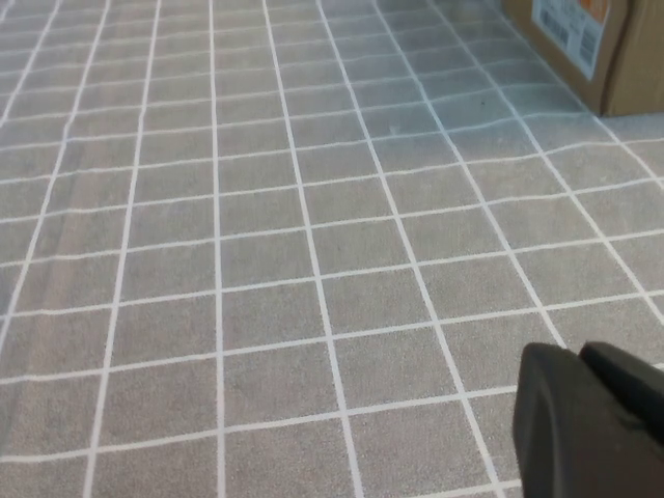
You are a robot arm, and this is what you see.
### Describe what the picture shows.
A greyish-brown surface with a grid of pale lines stretches away from the camera, with part of a brown box at the top right and dark gripper fingers at the bottom right.

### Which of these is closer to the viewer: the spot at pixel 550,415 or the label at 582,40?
The spot at pixel 550,415

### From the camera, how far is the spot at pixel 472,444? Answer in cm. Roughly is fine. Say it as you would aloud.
Twenty-four centimetres

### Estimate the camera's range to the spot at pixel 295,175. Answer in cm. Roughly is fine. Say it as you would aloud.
Thirty-seven centimetres

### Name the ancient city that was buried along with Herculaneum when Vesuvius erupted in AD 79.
Pompeii

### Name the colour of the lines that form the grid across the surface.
White

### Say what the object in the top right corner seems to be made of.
It seems to be made of cardboard.

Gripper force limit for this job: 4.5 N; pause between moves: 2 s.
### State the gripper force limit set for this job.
4.5 N

